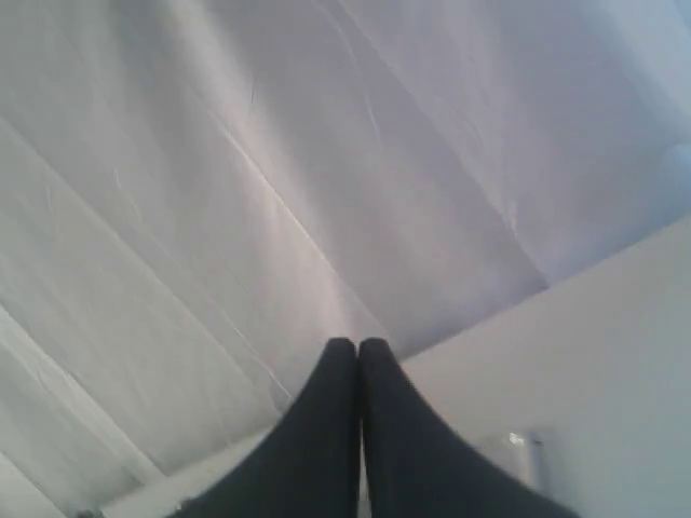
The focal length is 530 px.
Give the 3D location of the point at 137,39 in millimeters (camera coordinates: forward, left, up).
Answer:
(740, 284, 269)

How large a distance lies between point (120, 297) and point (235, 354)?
0.691ft

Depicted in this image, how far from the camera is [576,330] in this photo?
0.616 meters

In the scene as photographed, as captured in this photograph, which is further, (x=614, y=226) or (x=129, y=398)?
(x=129, y=398)

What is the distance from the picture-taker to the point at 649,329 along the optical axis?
55.3cm

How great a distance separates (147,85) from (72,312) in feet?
1.345

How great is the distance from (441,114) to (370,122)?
0.309 feet

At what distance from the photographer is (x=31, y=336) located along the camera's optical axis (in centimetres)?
93.2

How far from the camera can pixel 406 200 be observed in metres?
0.752

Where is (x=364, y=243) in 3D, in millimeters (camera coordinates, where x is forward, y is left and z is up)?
(782, -30, -13)

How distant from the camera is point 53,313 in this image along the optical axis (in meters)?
0.909

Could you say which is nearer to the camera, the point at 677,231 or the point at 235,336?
the point at 677,231

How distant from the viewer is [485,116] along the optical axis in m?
0.703

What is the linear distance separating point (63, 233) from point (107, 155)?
16.0cm

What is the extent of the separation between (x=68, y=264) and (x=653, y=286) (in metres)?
0.843

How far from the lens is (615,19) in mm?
650

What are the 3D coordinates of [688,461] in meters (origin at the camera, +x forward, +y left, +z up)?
(0.400, -0.257, -0.170)

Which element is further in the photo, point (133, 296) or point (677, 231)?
point (133, 296)

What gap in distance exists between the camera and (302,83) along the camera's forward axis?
0.723 metres

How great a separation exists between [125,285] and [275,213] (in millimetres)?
288

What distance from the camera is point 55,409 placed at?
97.7 centimetres
